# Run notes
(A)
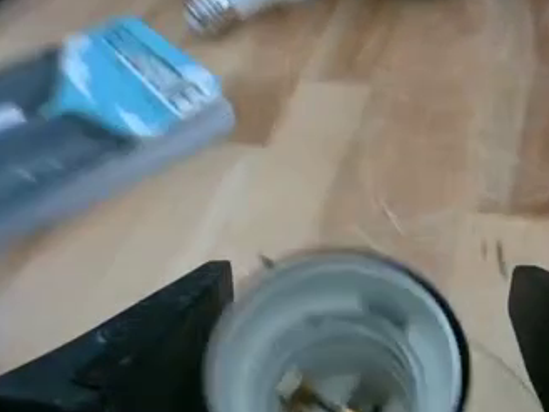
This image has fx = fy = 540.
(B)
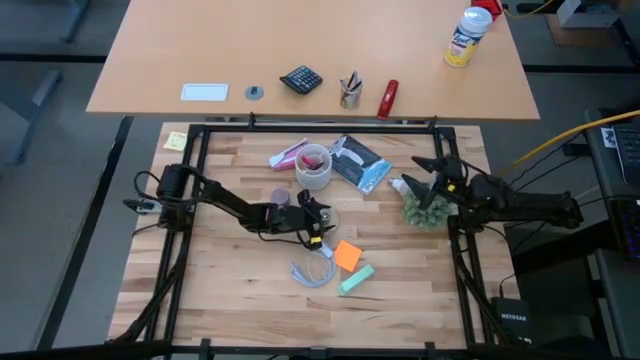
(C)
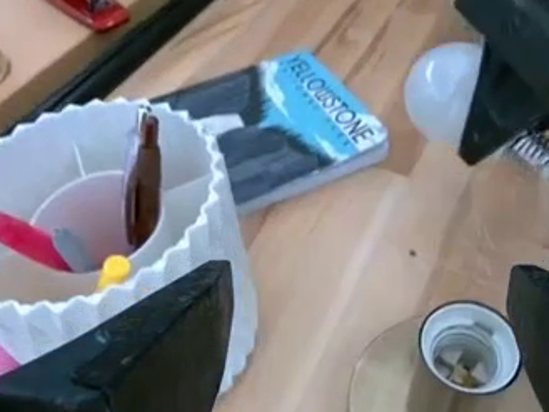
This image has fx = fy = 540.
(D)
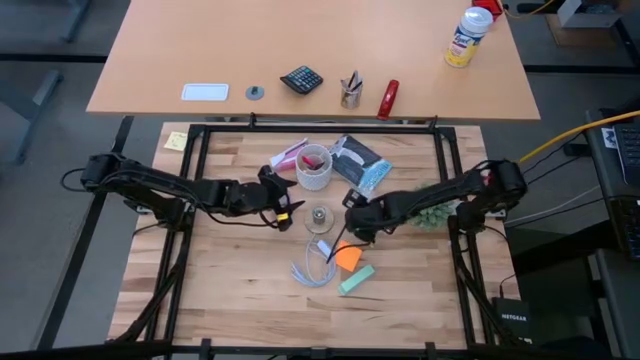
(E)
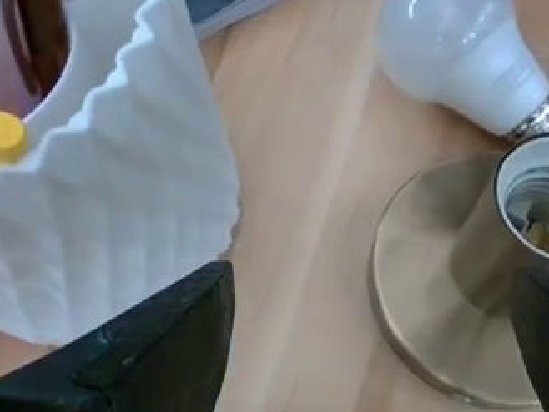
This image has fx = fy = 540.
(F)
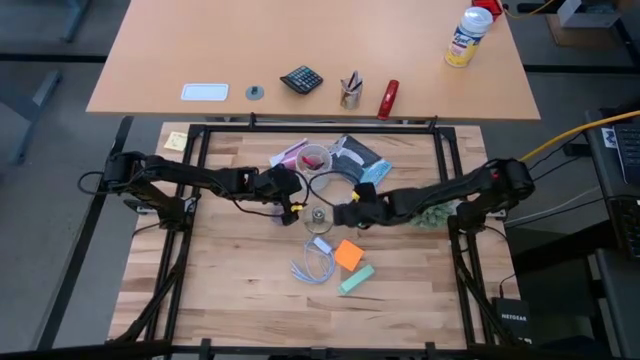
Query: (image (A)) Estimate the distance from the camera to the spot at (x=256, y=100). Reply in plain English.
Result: The distance between the camera and the spot at (x=256, y=100) comes out to 10.6 inches.
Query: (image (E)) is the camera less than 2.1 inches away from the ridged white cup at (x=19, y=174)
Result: No.
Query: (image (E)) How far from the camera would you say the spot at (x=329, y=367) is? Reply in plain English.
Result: The range from the camera to the spot at (x=329, y=367) is 7.8 inches.
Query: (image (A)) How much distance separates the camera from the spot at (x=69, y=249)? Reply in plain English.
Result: The distance from the camera to the spot at (x=69, y=249) is 8.6 inches.
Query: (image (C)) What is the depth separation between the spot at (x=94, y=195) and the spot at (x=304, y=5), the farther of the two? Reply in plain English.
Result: The depth gap between the spot at (x=94, y=195) and the farther spot at (x=304, y=5) is 11.2 inches.
